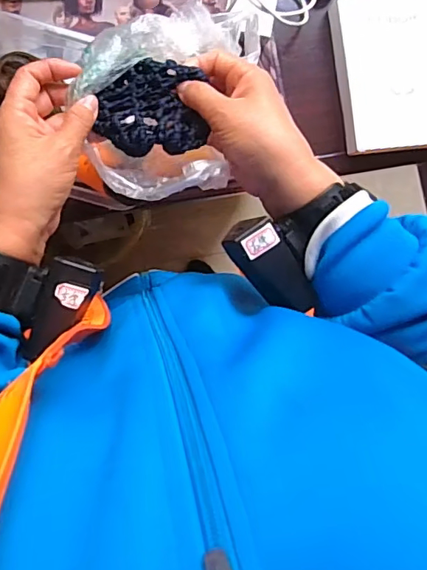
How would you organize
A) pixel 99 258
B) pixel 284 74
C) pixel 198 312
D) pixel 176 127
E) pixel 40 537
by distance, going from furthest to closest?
pixel 99 258 → pixel 284 74 → pixel 176 127 → pixel 198 312 → pixel 40 537

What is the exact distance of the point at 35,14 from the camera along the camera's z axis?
50.3 cm

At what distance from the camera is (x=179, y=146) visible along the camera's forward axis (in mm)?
348

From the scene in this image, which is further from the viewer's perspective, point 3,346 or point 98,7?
point 98,7

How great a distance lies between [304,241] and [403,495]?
181mm

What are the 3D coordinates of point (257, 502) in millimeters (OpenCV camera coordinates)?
(13, 67, 184)

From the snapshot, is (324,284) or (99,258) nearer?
(324,284)

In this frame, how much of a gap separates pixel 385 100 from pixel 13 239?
41.5 cm

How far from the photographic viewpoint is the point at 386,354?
0.261 metres

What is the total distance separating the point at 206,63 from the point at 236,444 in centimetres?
27.3

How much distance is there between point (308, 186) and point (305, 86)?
285mm

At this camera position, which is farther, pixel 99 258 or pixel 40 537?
pixel 99 258

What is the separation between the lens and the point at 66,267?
327 mm

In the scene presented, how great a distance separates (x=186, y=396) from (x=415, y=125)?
1.440ft

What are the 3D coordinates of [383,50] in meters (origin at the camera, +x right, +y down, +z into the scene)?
(0.183, -0.253, 0.527)

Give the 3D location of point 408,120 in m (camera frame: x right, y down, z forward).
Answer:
(0.206, -0.176, 0.535)

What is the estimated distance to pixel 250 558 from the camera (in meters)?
0.172

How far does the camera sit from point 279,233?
346 mm

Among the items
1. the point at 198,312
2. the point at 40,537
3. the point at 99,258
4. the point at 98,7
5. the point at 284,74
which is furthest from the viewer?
the point at 99,258

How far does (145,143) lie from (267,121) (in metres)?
0.085

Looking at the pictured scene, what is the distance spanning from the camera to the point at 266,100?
0.338 meters

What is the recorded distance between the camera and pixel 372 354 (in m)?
0.259

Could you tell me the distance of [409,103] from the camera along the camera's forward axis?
535 mm
